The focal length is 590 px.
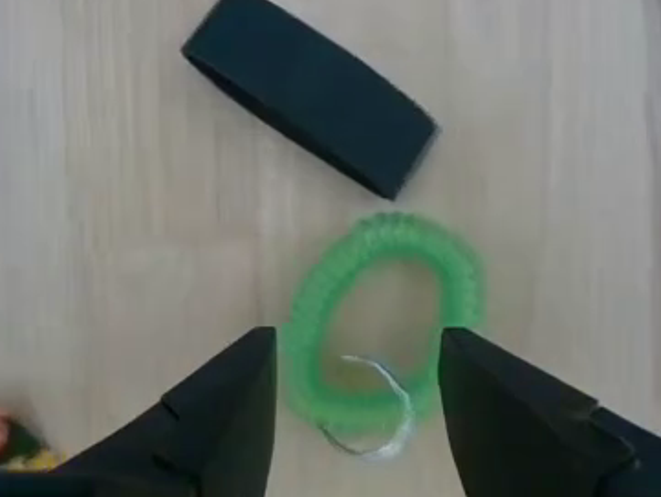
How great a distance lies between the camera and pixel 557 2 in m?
0.14

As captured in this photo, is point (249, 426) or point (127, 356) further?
point (127, 356)

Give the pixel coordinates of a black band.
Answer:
(310, 83)

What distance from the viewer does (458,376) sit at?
0.10 m

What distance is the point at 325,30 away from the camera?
143 millimetres

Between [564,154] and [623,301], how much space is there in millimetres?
37

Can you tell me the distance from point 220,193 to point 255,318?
31 millimetres

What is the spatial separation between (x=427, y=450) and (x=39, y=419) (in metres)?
0.10

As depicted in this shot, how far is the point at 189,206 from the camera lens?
0.468ft

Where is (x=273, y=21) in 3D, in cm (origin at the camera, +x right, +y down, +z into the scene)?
(-1.3, -4.9, 12.9)

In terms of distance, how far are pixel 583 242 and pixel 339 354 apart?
0.216ft

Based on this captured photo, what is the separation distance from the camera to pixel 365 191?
0.14m

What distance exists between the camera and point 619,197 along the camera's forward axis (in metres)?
0.14

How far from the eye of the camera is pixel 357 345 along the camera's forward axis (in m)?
0.12

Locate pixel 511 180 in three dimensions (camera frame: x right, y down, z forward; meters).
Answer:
(0.043, -0.016, 0.143)

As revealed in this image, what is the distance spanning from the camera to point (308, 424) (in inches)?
5.61
